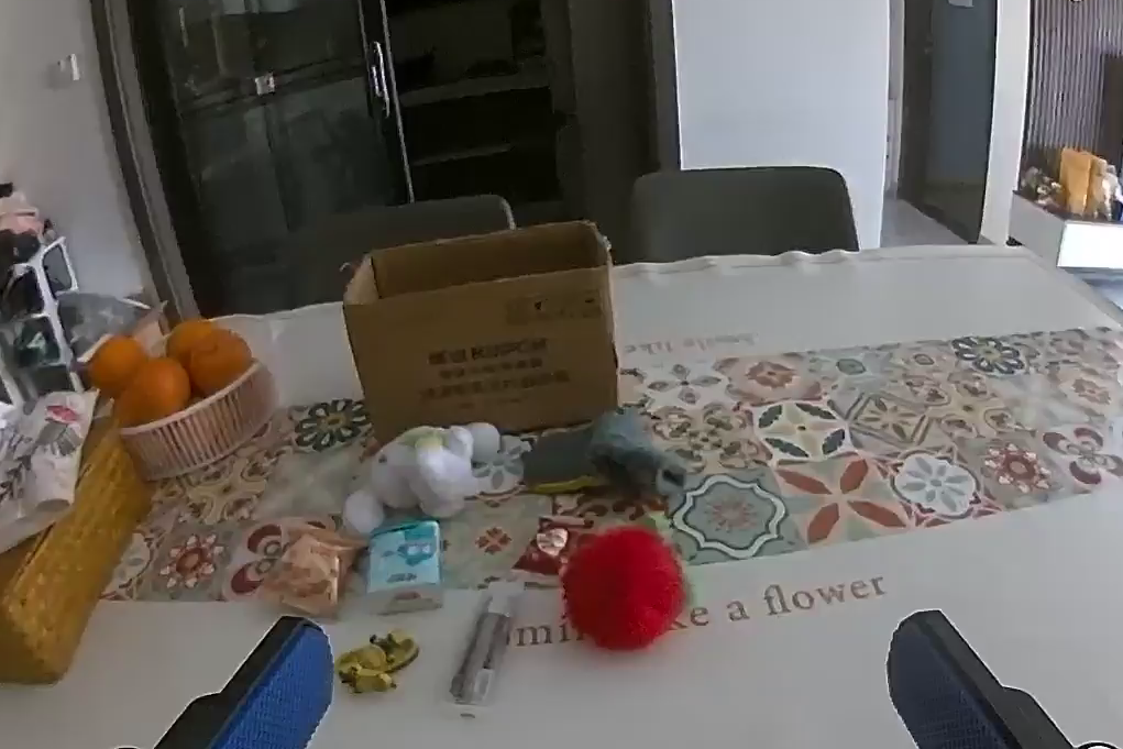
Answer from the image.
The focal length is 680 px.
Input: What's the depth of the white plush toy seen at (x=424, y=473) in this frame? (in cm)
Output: 49.7
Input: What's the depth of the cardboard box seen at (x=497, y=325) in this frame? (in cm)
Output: 55.9
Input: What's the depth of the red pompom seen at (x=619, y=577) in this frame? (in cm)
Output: 40.7
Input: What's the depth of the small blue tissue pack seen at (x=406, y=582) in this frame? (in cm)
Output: 44.3
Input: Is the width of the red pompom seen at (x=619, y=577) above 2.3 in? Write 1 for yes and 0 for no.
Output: 1
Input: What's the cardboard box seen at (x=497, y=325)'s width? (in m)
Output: 0.224
